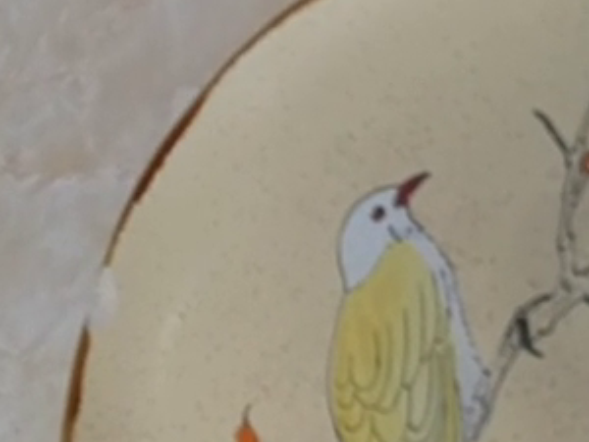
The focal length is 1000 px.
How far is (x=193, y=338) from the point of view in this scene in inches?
9.31

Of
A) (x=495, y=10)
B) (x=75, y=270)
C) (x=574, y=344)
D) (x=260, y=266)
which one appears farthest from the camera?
(x=75, y=270)

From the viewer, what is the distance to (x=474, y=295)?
19.1cm

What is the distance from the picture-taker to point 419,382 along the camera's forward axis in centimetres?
19.3

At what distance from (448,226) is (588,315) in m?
0.038

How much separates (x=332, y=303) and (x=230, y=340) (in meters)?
0.030

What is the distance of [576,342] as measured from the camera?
173mm

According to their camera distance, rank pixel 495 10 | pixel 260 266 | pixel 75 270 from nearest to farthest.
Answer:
pixel 495 10 < pixel 260 266 < pixel 75 270

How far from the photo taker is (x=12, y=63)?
398mm

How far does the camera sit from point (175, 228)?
24.1cm

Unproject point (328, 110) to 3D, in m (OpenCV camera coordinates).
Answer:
(0.008, -0.025, 0.226)

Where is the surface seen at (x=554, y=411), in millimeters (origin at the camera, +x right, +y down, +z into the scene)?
(46, 34, 172)

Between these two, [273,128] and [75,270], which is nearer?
[273,128]

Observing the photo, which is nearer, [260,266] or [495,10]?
[495,10]

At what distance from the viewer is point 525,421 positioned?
17.5 cm

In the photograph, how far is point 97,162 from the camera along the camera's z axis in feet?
1.149

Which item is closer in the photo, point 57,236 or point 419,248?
point 419,248

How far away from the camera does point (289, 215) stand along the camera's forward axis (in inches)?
9.02

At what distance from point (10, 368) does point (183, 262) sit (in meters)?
0.134

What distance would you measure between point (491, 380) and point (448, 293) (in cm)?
2.1

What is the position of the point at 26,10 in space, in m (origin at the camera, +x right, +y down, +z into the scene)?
(-0.112, -0.087, 0.404)

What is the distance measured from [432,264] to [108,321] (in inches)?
3.41
